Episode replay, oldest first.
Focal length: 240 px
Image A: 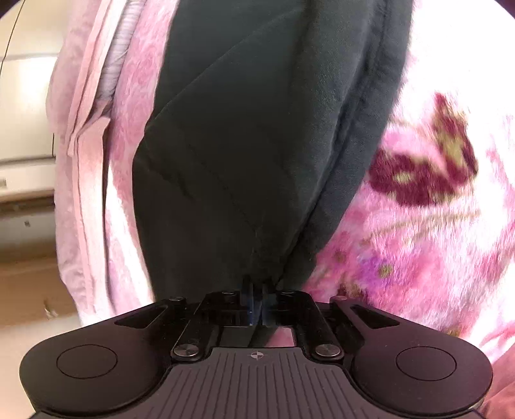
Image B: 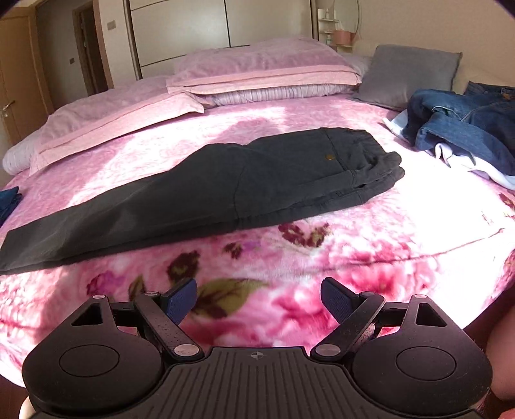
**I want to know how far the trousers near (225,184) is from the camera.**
It's roughly 0.36 m from the lens.

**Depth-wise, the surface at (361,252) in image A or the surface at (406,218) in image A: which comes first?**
Going with the surface at (406,218) in image A.

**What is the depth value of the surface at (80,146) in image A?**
0.48 m or so.

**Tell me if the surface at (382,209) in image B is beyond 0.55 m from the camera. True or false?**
False.

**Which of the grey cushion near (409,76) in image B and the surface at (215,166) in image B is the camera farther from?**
It's the grey cushion near (409,76) in image B.

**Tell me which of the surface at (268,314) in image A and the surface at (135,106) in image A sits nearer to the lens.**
The nearer one is the surface at (268,314) in image A.

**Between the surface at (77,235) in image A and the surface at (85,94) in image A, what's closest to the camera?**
The surface at (85,94) in image A is in front.

